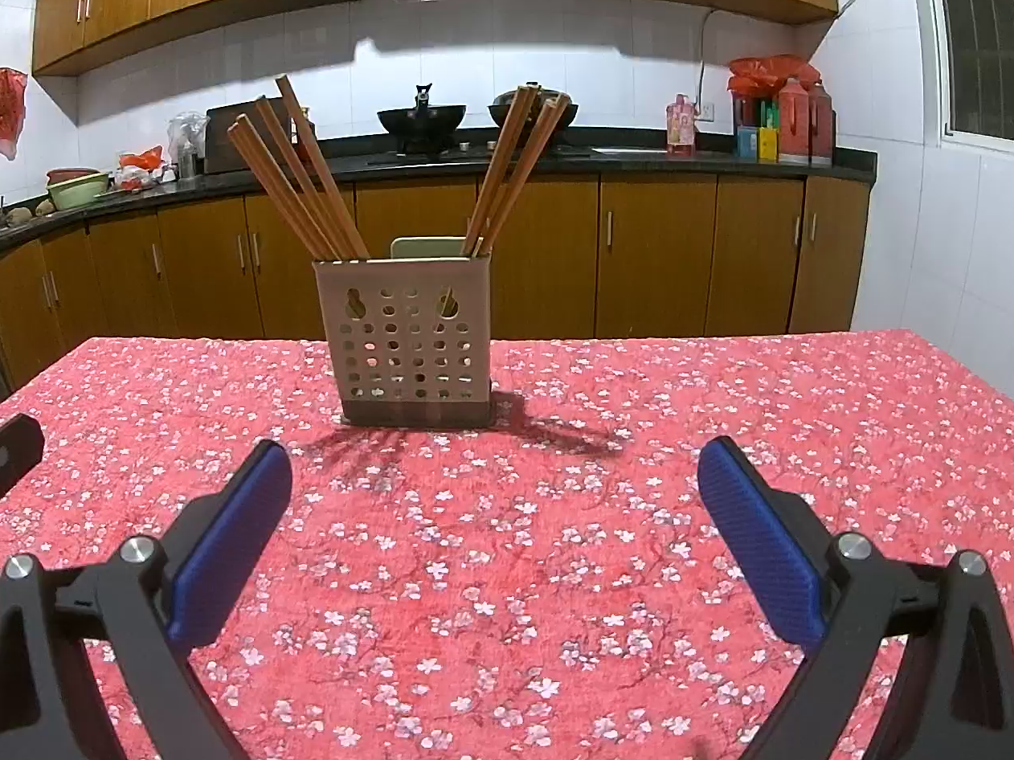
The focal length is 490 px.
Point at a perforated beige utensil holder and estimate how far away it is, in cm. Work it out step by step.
Pixel: (406, 325)
Endpoints: (328, 343), (488, 342)
Size in pixels = √((488 − 328)² + (343 − 342)²) = 160 px
Physical size ≈ 12.7 cm
Distance = focal length × physical size ÷ size in pixels = 490 × 12.7 ÷ 160 = 38.9 cm
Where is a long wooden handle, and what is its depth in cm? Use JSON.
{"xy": [509, 126], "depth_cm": 28.9}
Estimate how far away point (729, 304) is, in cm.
165.6
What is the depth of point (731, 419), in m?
0.390
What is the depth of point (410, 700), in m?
0.173
